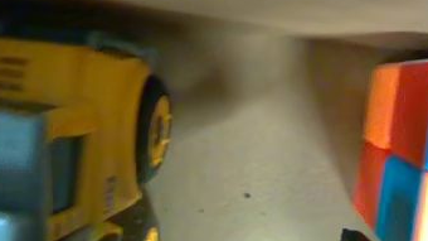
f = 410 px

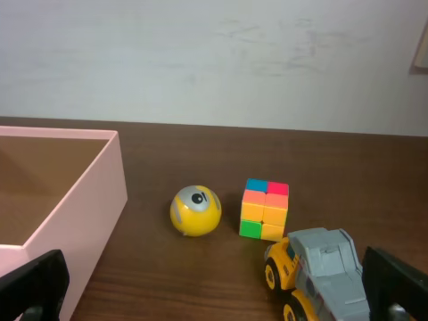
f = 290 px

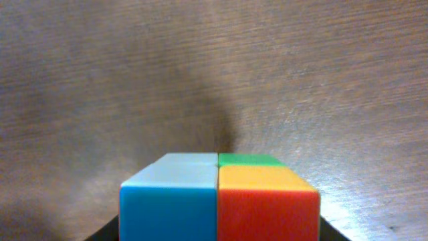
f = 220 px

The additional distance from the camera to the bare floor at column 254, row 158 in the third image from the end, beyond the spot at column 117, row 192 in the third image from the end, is 1.6 inches.
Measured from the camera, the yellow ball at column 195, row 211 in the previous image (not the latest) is 12.0 inches away.
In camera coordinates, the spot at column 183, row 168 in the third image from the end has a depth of 5.8 inches.
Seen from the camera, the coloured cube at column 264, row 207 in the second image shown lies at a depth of 12.4 inches.
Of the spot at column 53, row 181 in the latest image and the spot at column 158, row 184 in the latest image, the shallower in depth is the spot at column 158, row 184 in the latest image.
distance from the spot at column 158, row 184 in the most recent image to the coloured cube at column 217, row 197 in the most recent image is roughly 0.7 inches
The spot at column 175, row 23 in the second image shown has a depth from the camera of 20.8 inches.
